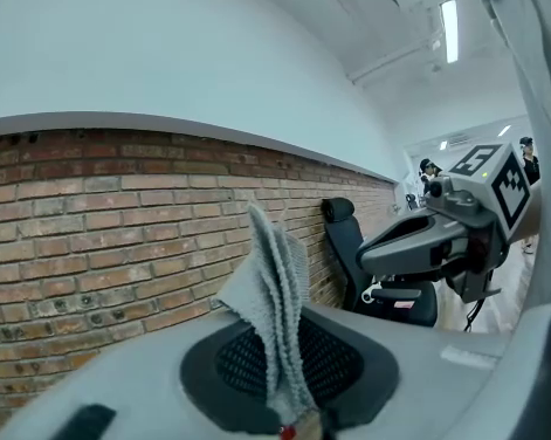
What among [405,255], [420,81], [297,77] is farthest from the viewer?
[420,81]

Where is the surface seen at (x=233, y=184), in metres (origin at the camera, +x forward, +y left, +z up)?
(0.752, 0.184, 0.156)

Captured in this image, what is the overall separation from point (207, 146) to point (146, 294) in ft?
1.974

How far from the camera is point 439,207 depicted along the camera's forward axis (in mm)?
164

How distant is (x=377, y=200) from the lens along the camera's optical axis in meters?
2.105

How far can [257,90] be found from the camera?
728 mm

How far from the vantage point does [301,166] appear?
3.564ft

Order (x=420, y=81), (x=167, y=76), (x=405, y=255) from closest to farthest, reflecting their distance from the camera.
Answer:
(x=405, y=255) < (x=167, y=76) < (x=420, y=81)

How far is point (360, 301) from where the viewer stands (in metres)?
1.019

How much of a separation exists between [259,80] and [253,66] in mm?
97

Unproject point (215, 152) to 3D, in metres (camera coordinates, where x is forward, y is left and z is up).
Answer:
(0.707, 0.256, 0.288)

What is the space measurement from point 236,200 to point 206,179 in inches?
6.21

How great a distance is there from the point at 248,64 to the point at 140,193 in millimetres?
786

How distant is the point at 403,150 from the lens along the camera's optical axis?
296.1 centimetres

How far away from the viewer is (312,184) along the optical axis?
115.0 centimetres

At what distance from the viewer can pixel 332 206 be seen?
101.6 centimetres

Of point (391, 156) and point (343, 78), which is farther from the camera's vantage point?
point (391, 156)

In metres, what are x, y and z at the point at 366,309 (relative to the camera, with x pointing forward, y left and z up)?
(0.987, -0.582, -0.576)

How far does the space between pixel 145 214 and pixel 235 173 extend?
1.335 ft

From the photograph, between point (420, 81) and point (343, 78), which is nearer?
point (343, 78)

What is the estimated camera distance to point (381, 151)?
2217mm

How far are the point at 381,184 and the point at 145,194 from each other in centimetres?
282.3

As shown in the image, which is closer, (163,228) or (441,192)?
(441,192)
